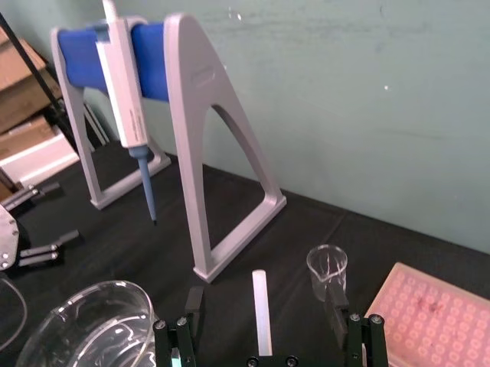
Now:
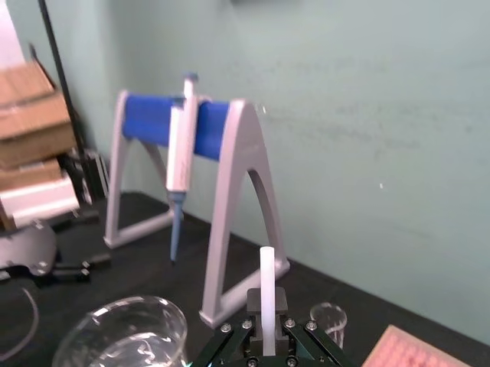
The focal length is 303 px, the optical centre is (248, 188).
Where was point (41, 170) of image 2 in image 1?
[29, 129]
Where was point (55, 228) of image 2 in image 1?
[14, 210]
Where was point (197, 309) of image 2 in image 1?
[192, 266]
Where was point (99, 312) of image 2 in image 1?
[60, 308]
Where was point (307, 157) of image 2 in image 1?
[297, 67]
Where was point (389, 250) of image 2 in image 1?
[399, 159]
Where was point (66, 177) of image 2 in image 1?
[58, 132]
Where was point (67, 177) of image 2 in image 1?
[59, 131]
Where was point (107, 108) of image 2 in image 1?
hidden
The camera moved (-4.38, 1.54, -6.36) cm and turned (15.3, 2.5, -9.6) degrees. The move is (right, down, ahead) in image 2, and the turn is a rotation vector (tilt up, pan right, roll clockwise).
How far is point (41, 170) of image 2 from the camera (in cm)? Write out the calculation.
Match in image 1: (29, 129)
Lens distortion: small
Corrected for the turn = (29, 129) rotated by (-15.3, -2.5, 9.6) degrees = (22, 173)
Shift in x = 22 - 41 = -19 px
Pixels from centre = 22 - 248 = -226 px
Depth = (focal length * move right - pixels from centre * move ahead) / shift = (303 * (-4.38) - (-226) * (-6.36)) / (-19) = (-1327.14 - 1437.36) / (-19) = -2764.5 / (-19) = 145.5 cm
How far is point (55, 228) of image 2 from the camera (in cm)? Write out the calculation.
Match in image 1: (14, 210)
Lens distortion: small
Corrected for the turn = (14, 210) rotated by (-15.3, -2.5, 9.6) degrees = (-25, 252)
Shift in x = -25 - 55 = -80 px
Pixels from centre = -25 - 248 = -273 px
Depth = (focal length * move right - pixels from centre * move ahead) / shift = (303 * (-4.38) - (-273) * (-6.36)) / (-80) = (-1327.14 - 1736.28) / (-80) = -3063.42 / (-80) = 38.3 cm
